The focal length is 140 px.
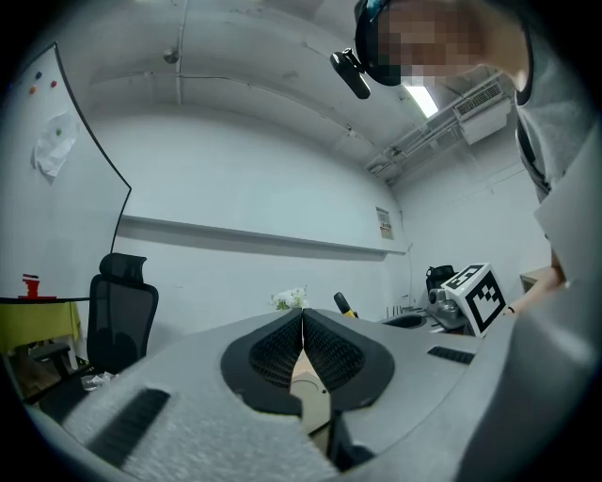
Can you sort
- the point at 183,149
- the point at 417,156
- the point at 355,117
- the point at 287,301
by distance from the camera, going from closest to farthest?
the point at 287,301
the point at 183,149
the point at 355,117
the point at 417,156

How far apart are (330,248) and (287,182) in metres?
0.921

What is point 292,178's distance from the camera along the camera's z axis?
5.002ft

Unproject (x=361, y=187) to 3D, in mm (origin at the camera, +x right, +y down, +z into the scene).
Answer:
(999, -840, 2153)

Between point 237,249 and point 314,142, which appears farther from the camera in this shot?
point 314,142

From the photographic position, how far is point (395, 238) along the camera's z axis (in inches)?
89.01

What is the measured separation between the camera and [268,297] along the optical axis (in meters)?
1.234

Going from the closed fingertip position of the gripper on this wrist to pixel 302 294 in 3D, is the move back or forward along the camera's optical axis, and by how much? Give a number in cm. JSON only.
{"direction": "forward", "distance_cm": 46.5}

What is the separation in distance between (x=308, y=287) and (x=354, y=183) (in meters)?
1.714

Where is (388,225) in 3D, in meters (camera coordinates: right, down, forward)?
(1.531, -0.236, 2.260)

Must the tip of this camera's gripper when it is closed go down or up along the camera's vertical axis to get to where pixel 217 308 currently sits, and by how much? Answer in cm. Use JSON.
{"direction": "down", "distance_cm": 52.5}

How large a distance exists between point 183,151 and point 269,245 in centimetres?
129.9

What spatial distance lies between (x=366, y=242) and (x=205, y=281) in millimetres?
1894

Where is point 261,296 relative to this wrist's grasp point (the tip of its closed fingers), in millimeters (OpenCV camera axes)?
(-368, 465, 1096)

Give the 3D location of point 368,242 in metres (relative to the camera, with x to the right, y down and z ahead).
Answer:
(0.933, 0.049, 1.855)

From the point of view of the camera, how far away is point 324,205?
1.642m

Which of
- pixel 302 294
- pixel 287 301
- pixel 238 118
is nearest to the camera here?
pixel 287 301

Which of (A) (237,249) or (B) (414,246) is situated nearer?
(A) (237,249)

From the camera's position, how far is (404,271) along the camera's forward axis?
2244 mm

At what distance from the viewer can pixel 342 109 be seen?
5.234 feet

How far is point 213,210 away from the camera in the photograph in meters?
1.065

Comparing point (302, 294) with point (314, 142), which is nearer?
point (302, 294)

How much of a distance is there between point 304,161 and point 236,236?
1255mm

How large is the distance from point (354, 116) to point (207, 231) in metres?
2.487

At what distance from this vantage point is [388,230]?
221.3cm

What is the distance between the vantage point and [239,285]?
3.762 feet

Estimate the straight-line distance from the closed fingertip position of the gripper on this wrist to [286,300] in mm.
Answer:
452
